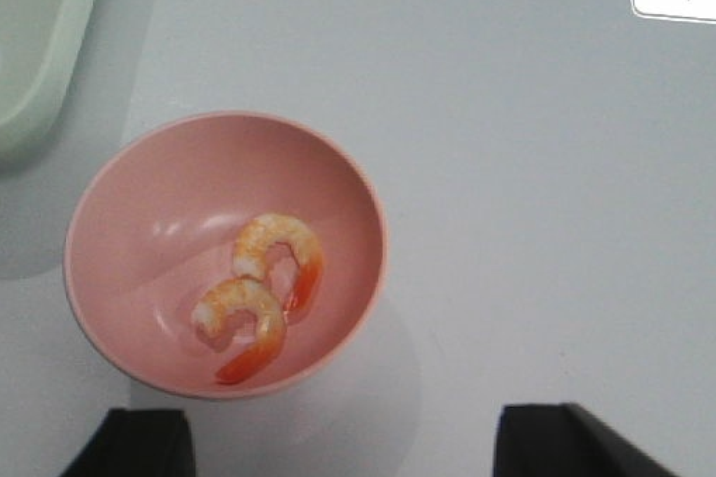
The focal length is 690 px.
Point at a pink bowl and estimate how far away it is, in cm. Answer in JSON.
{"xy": [159, 217], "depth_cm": 33.0}
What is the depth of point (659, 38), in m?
0.42
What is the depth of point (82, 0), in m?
0.36
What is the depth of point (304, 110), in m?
0.39
